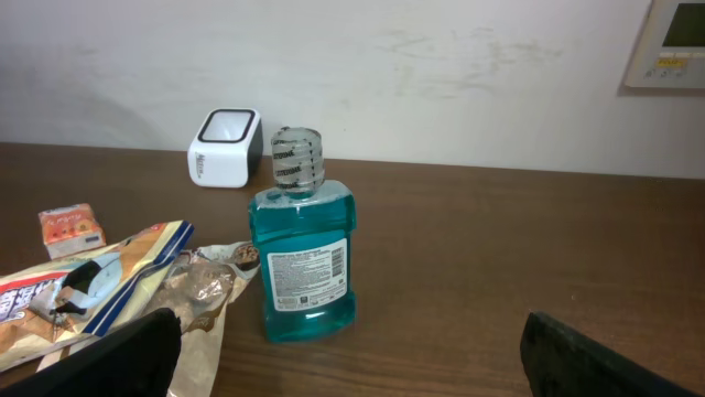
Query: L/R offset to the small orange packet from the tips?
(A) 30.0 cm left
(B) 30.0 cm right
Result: A
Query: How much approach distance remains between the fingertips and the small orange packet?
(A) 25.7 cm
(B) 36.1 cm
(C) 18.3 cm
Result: A
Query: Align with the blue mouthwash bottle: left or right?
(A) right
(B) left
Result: B
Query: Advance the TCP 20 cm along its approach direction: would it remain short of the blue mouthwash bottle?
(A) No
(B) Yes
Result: A
